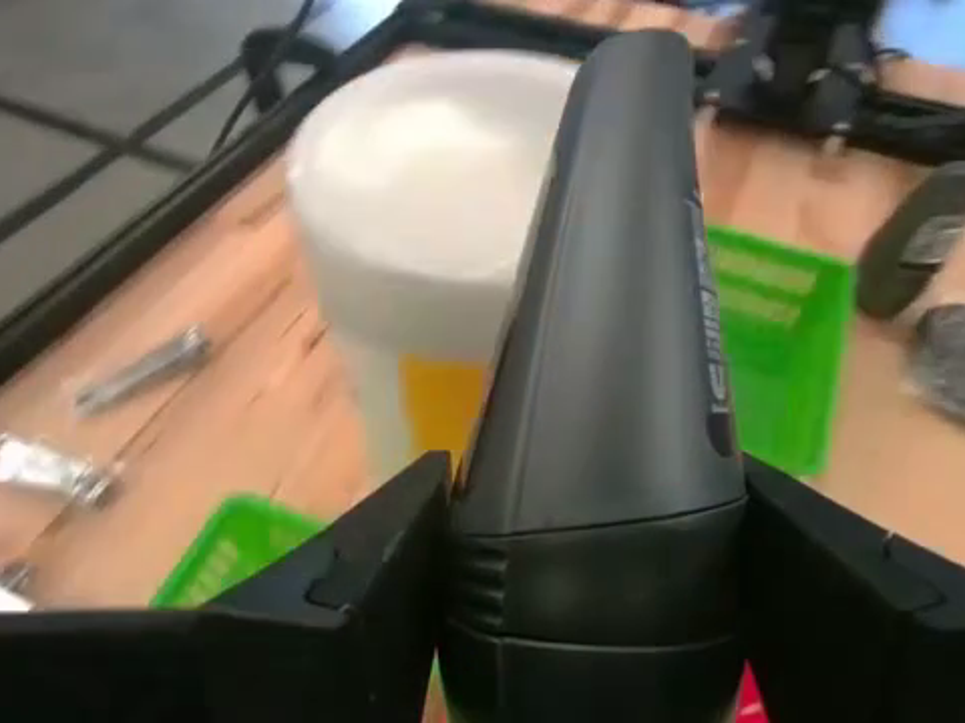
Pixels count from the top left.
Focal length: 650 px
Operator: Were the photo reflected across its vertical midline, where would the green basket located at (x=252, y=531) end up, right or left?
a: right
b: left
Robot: a: right
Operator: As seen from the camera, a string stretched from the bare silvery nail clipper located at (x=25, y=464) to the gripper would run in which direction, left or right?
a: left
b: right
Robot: b: right
